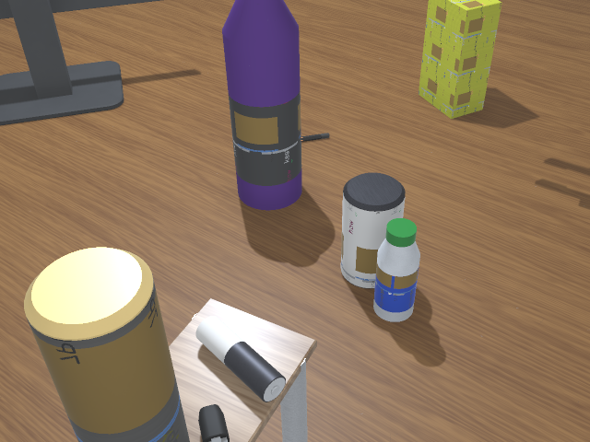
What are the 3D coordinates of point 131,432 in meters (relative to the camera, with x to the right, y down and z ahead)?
(-0.075, 0.097, 0.300)

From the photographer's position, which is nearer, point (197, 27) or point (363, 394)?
point (363, 394)

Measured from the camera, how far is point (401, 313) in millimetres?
706

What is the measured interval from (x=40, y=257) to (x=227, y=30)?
0.36 metres

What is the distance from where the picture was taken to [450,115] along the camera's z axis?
103.3cm

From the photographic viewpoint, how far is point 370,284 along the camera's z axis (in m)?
0.74

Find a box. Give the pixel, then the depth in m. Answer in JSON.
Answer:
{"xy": [458, 53], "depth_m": 0.968}

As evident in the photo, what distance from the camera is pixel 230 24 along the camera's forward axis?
28.80 inches

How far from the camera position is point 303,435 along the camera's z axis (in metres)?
0.46

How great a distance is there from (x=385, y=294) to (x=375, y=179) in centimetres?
12.4

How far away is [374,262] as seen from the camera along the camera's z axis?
0.72 m

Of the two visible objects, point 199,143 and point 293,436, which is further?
point 199,143

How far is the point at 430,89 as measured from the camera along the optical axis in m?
1.06

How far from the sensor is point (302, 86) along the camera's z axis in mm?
1130

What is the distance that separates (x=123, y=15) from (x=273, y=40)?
78.5 centimetres

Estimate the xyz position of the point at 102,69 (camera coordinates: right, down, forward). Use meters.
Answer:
(-0.343, -0.271, 1.174)

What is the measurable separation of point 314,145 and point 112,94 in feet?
1.21

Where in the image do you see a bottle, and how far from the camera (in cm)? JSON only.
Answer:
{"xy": [396, 272], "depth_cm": 66.6}

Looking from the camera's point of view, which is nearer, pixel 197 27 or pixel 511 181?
pixel 511 181
